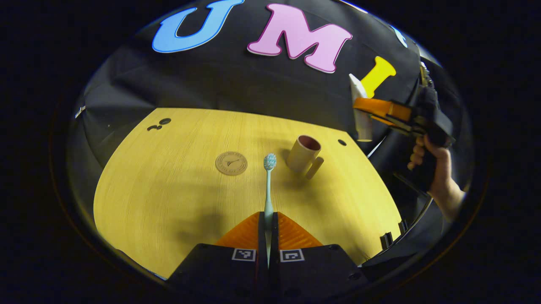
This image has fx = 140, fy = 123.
<question>Could you check which is nearer to the camera, the round cork coaster at (x=231, y=163) or the spot at (x=367, y=176)?</question>
<answer>the round cork coaster at (x=231, y=163)</answer>
<question>Depth to the spot at (x=377, y=196), please. (in mm) Roughly is fine. Write numbers in words.</question>
<answer>four hundred thirty-eight millimetres</answer>
<question>Is the beige cup at (x=302, y=154) more than 200 millimetres from where the picture was taken?</question>
<answer>yep</answer>
<question>the depth at the wooden desktop at (x=169, y=190)? (in mm) Roughly is fine. Write numbers in words.</question>
<answer>two hundred forty-eight millimetres</answer>
<question>For this image, determine the depth of the spot at (x=346, y=137). (in mm) Roughly is fine. Write numbers in words.</question>
<answer>seven hundred sixty-two millimetres</answer>
<question>How far is the spot at (x=302, y=224) from me, looking through this camera? (in mm) Roughly is fine. Write numbers in words.</question>
<answer>two hundred seventy-seven millimetres</answer>
<question>For this photo, is the spot at (x=203, y=109) or the spot at (x=257, y=150) closer to the camera?</question>
<answer>the spot at (x=257, y=150)</answer>
